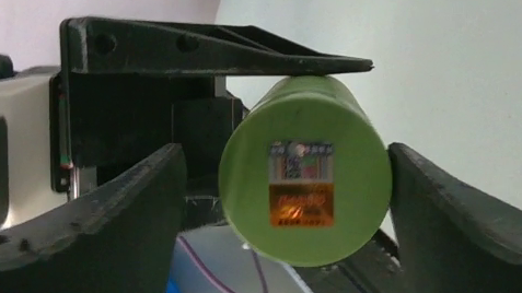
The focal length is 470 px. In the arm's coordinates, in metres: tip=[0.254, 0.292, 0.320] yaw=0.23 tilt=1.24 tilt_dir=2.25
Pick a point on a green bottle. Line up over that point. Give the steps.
Green bottle: pixel (304, 166)
Where the gripper would land: (285, 151)
Error right in the picture ≈ 0.016 m
Error up in the picture ≈ -0.005 m
Picture right, in the arm's axes = (cos(yaw), sin(yaw)) = (cos(0.23), sin(0.23)) = (0.974, 0.228)
Picture up, in the arm's axes = (-sin(yaw), cos(yaw)) = (-0.228, 0.974)
Move = error right × picture right + error up × picture up = 0.016 × (0.974, 0.228) + (-0.005) × (-0.228, 0.974) = (0.017, -0.001) m
Target = tip + move = (0.254, 0.292) + (0.017, -0.001) = (0.271, 0.291) m
Distance to move = √(0.017² + (-0.001)²) = 0.017 m
Already lined up (within 0.02 m)? 0.017 < 0.02, so yes
